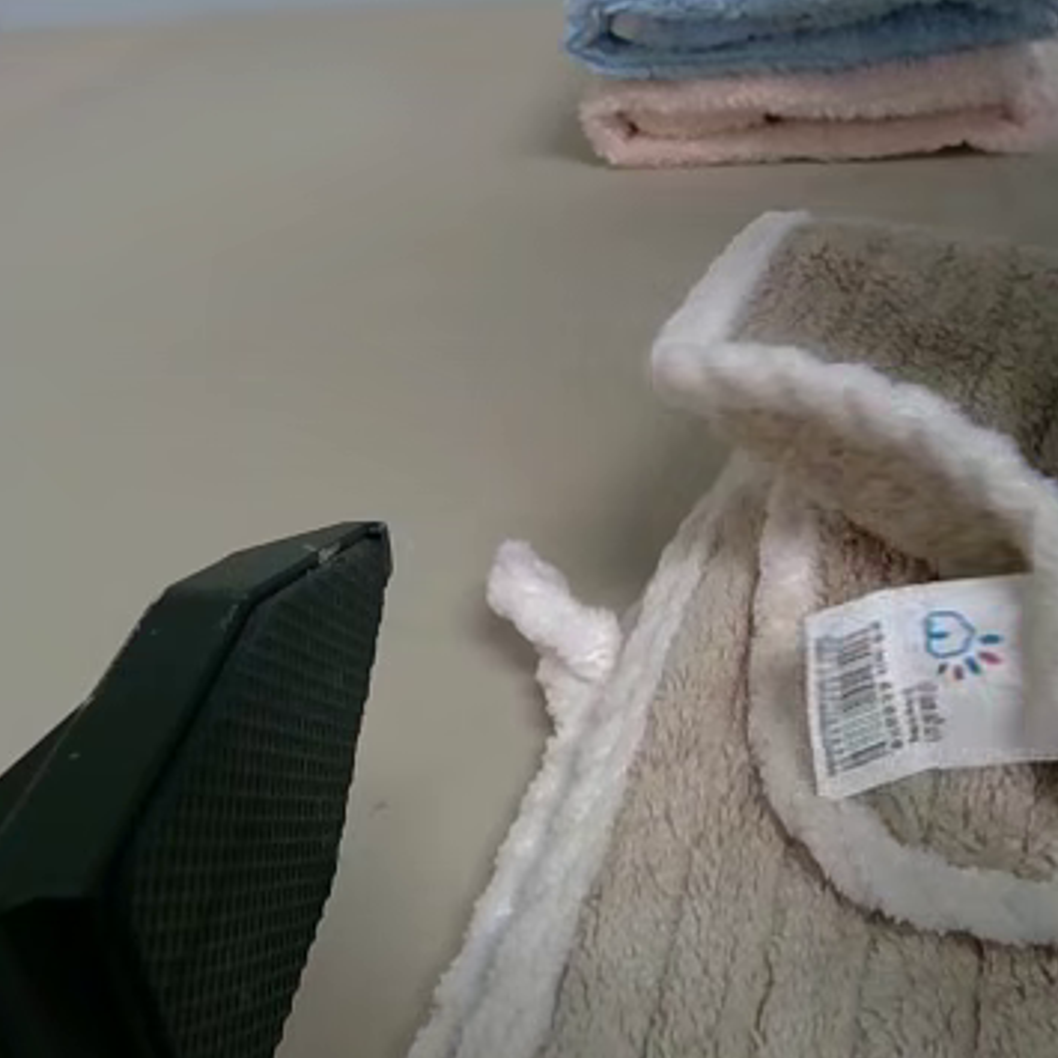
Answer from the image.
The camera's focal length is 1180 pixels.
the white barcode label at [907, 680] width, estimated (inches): 1.1
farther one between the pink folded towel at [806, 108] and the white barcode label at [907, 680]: pink folded towel
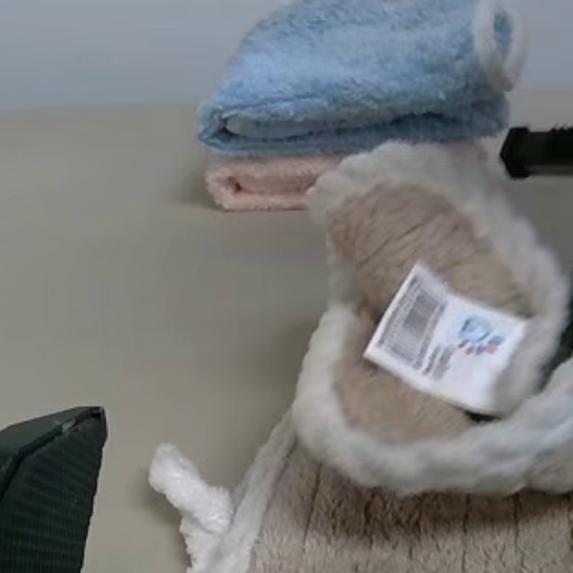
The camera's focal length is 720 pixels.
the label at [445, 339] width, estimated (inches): 1.2
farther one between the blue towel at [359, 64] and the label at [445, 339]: blue towel
